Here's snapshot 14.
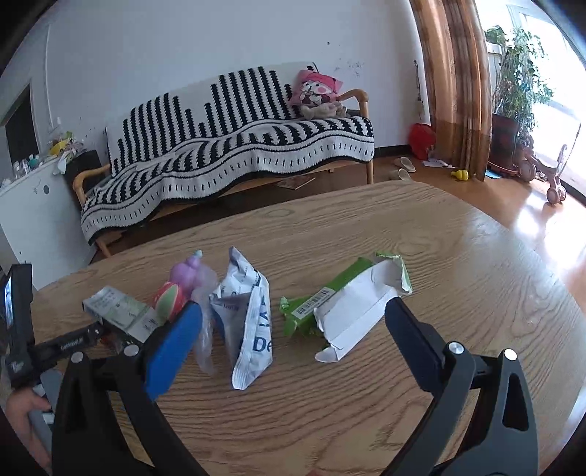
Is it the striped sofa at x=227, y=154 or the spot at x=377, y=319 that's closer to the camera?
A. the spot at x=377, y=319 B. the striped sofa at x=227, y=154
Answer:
A
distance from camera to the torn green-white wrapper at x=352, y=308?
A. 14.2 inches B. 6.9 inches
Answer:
B
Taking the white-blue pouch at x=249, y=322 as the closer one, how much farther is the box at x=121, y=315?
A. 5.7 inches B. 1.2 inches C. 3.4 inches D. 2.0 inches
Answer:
B
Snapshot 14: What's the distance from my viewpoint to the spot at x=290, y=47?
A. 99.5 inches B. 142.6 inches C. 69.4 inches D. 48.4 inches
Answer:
D
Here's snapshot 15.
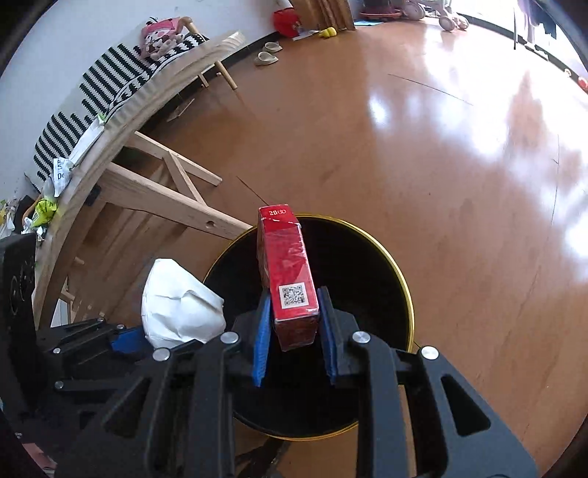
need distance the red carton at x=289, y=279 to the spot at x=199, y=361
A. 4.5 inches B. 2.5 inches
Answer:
B
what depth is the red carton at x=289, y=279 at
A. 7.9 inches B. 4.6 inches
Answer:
B
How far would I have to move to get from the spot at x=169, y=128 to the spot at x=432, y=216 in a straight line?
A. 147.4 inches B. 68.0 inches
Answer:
B
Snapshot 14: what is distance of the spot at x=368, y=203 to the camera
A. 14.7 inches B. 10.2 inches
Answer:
A
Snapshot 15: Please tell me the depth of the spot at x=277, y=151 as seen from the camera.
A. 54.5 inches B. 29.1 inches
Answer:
B
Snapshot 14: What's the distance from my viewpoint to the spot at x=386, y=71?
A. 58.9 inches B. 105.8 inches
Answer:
A
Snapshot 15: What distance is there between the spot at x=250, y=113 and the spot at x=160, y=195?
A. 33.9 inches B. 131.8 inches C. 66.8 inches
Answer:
A
